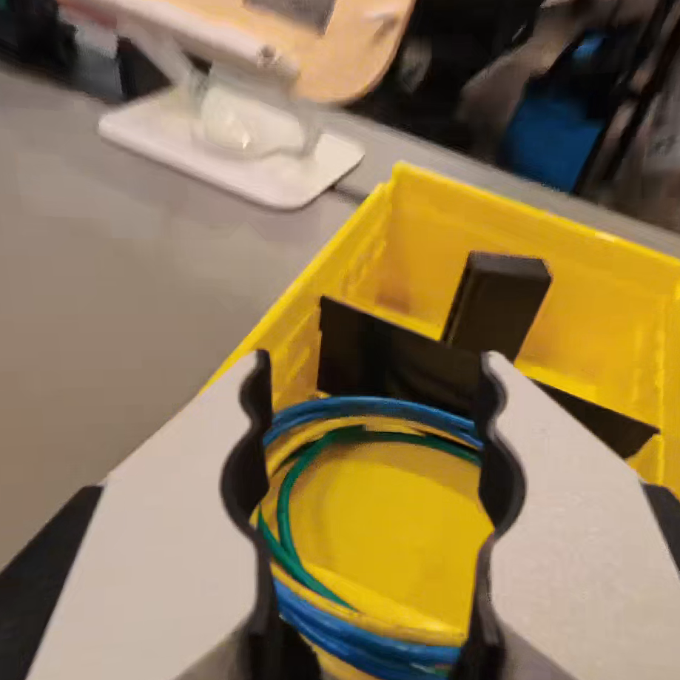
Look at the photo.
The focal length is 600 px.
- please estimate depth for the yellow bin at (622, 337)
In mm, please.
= 418
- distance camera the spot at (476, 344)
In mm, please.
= 419
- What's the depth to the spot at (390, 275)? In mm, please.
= 464
